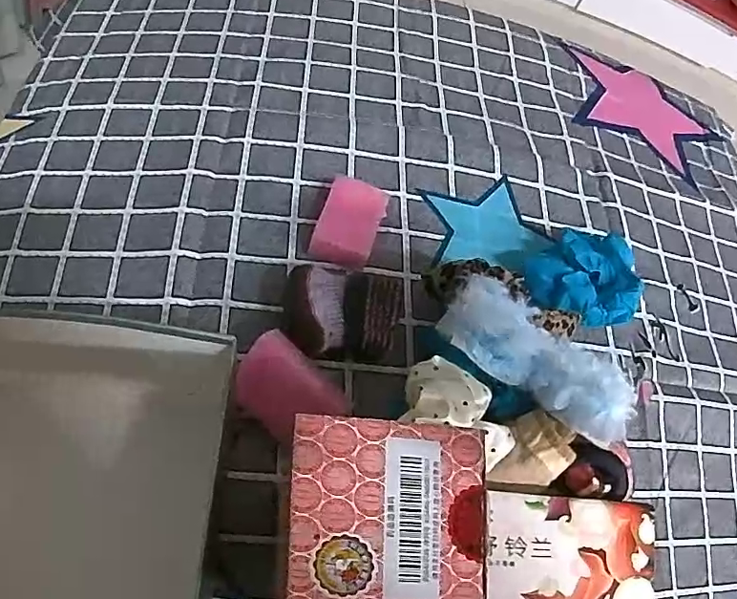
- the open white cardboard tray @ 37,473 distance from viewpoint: 28.9 cm
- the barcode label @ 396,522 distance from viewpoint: 18.2 cm
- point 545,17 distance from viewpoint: 168.6 cm
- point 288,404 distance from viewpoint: 32.5 cm
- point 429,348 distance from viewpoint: 38.1 cm
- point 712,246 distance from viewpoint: 52.5 cm
